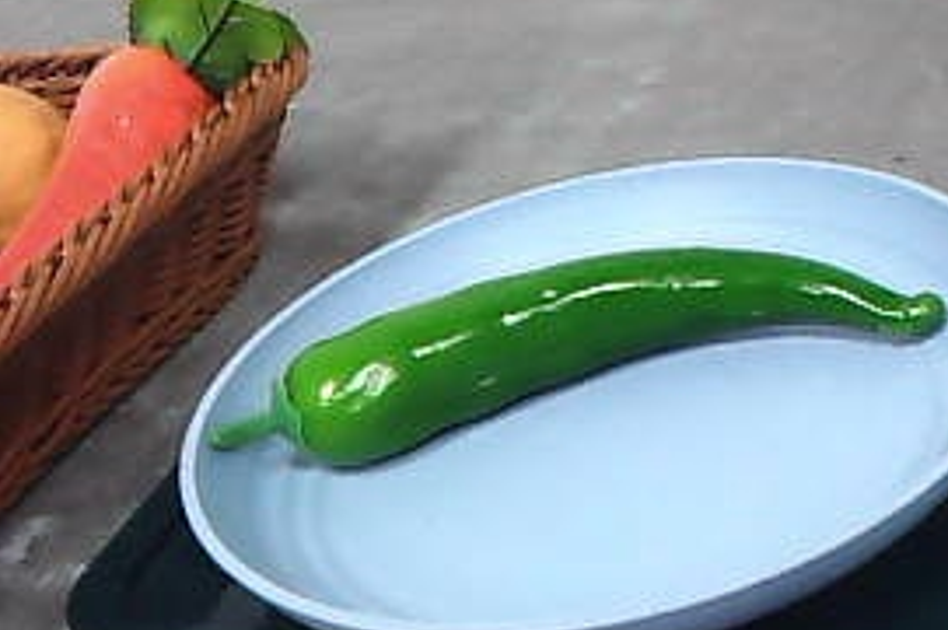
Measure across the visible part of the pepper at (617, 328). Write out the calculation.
Physical span ≈ 15.3 cm
Edge pixels: (249, 413), (856, 273)
Apparent span = √((856 - 249)² + (413 - 273)²) = 623 px
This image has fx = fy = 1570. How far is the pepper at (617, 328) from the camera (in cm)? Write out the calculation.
Depth = focal length × physical span / apparent span = 1570 × 15.3 / 623 = 38.6 cm
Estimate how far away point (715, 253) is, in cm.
40.4
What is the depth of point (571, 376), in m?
0.403
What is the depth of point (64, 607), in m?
0.378
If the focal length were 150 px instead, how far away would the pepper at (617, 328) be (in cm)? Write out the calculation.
Depth = focal length × physical span / apparent span = 150 × 15.3 / 623 = 3.7 cm
